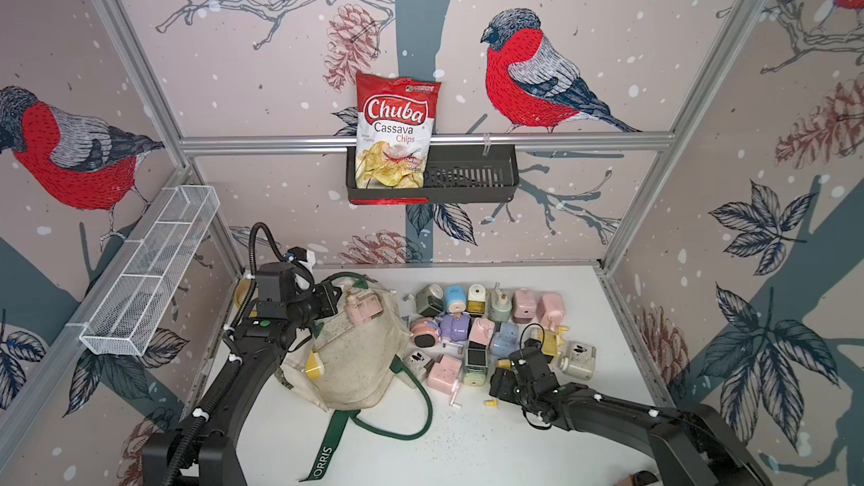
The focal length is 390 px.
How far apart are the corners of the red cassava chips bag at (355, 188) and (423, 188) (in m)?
0.158
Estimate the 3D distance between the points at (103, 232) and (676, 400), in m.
1.345
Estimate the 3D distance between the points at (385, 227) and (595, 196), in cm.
60.7
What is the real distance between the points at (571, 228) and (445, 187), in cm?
42.0
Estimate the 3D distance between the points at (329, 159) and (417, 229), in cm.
33.2
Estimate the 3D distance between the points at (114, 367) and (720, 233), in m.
1.264
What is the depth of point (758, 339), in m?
0.736
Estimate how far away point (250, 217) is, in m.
1.142
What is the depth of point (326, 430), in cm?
89.6
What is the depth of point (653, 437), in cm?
46.4
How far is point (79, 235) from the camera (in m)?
0.691
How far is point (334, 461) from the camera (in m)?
0.854
